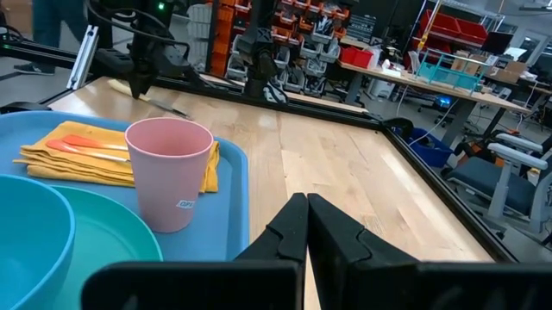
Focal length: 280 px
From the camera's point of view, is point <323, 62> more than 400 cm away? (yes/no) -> No.
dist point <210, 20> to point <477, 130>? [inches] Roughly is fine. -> Roughly 134 in in a straight line.
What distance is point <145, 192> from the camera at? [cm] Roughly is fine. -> Point <145, 192> sits about 27 cm away.
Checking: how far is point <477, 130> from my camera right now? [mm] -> The camera is 3483 mm from point <477, 130>.
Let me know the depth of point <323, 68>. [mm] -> It's about 2155 mm away.
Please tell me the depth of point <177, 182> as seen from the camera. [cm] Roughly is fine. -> 26 cm, roughly.
